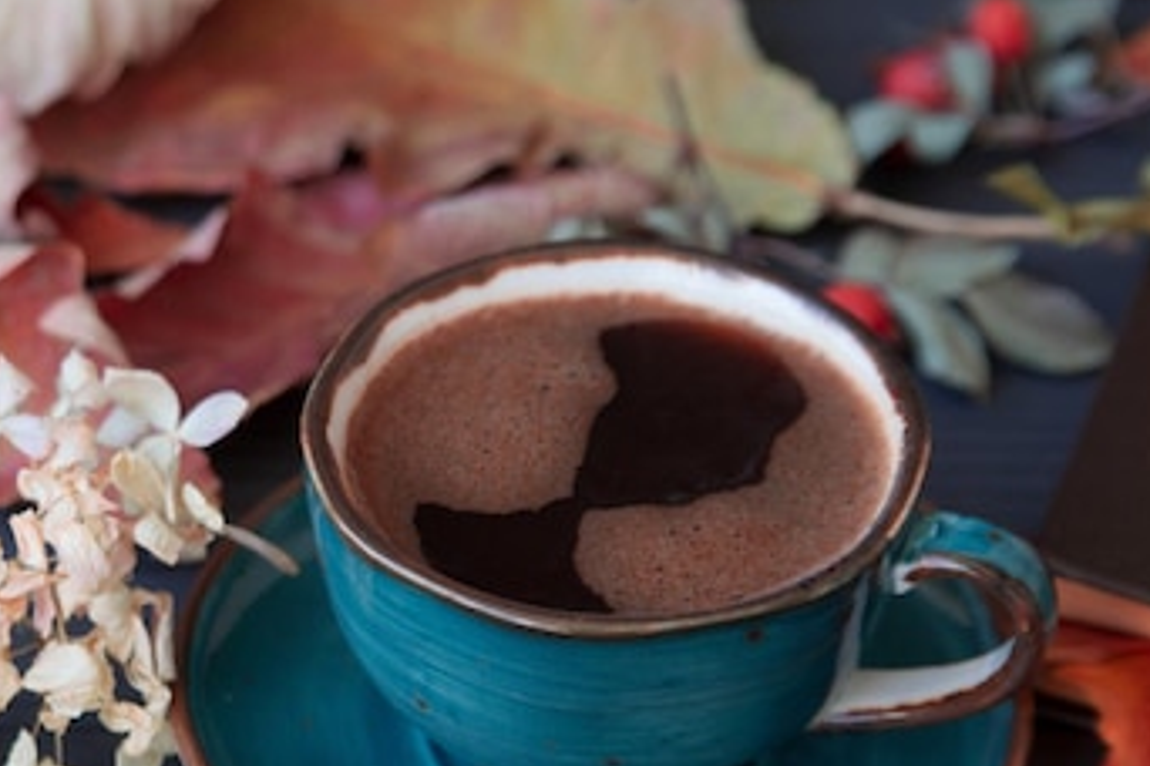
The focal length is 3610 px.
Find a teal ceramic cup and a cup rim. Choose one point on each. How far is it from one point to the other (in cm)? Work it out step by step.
Teal ceramic cup: at (674, 660), depth ~ 54.5 cm
Cup rim: at (610, 623), depth ~ 53.8 cm
Difference across the image ~ 1.2 cm
Depth difference = 54.5 - 53.8 = 0.7 cm
Distance = sqrt(difference across the image**2 + depth difference**2) = sqrt(1.2**2 + 0.7**2) = 1.4 cm
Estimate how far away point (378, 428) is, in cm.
59.4
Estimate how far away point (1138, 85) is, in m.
0.77
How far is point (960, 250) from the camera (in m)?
0.71
